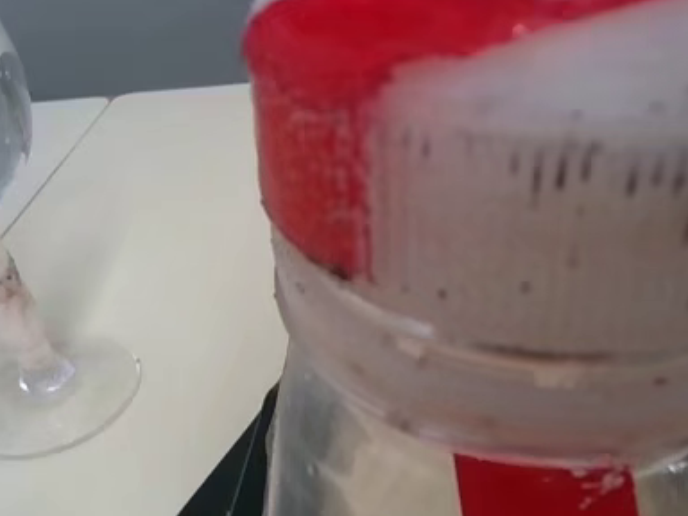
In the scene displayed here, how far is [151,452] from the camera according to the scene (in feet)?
0.902

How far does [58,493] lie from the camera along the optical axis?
265 millimetres

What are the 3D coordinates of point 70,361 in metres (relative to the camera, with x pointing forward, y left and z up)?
(0.325, 0.121, -0.046)

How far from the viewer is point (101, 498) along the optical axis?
0.260m

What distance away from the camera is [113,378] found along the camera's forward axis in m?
0.312

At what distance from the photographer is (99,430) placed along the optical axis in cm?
28.8

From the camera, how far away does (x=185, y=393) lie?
0.301 metres

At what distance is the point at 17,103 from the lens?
0.244 meters

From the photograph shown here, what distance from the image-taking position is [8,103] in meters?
0.241

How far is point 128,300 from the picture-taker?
0.366 meters
